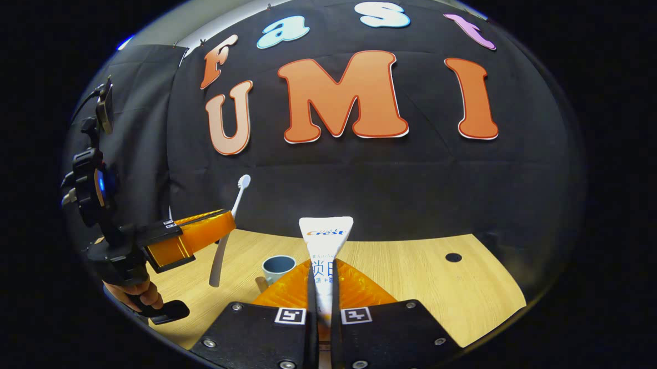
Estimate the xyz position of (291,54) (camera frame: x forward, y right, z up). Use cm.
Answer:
(41.7, -11.5, 48.0)

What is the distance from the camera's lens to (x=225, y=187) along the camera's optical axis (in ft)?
2.227

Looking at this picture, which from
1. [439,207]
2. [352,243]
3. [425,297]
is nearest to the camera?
[425,297]

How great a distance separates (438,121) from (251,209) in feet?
2.416

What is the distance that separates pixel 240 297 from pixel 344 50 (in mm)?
796

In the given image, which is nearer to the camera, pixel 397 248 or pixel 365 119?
pixel 365 119

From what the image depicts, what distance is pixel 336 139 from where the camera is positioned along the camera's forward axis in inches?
18.64

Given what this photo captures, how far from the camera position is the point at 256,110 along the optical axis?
0.511m

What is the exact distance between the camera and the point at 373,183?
19.41 inches

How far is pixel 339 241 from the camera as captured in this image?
150 mm

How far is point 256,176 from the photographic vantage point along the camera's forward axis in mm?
602

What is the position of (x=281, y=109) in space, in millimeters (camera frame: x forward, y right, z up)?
(484, -141, 262)

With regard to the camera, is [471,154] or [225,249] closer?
[471,154]

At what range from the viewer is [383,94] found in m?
0.388

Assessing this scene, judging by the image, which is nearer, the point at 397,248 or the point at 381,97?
the point at 381,97

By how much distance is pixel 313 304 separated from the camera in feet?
0.249

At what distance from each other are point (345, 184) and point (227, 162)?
0.477 meters

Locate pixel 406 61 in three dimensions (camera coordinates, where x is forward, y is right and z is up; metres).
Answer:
(0.336, 0.218, 0.380)

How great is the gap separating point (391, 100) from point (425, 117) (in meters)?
0.102

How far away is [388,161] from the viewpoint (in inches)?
17.96

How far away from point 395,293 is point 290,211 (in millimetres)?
452

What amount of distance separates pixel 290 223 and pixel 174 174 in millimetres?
673

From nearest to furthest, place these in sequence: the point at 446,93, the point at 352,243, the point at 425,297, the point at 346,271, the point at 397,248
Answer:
the point at 346,271, the point at 425,297, the point at 446,93, the point at 397,248, the point at 352,243
